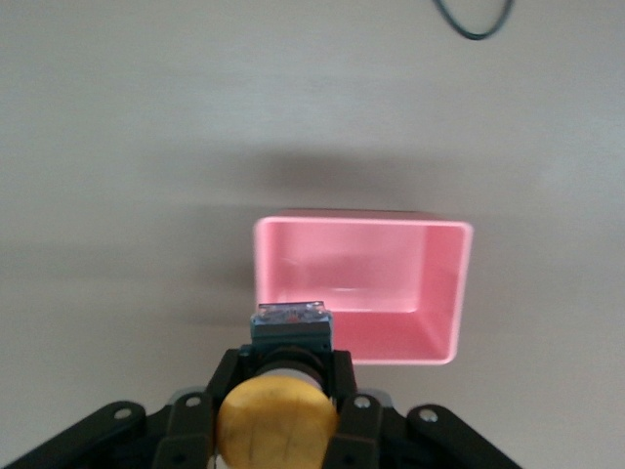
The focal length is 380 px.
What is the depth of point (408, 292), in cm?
33.6
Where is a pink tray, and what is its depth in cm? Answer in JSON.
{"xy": [361, 287], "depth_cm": 33.3}
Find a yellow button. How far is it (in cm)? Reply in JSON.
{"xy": [275, 425], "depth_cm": 11.1}
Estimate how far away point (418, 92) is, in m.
0.296
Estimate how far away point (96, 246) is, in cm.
31.9
